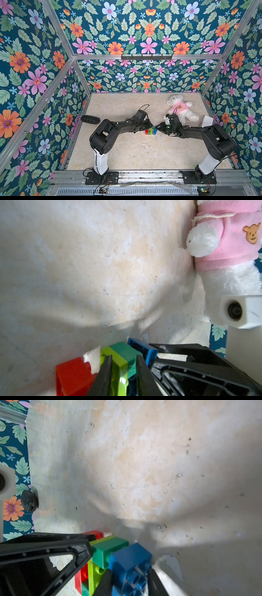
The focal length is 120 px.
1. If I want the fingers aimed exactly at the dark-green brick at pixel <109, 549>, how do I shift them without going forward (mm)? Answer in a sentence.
Shift it 17 mm to the left and 6 mm up.
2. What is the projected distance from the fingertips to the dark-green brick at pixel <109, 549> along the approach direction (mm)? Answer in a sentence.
That'd be 20 mm.
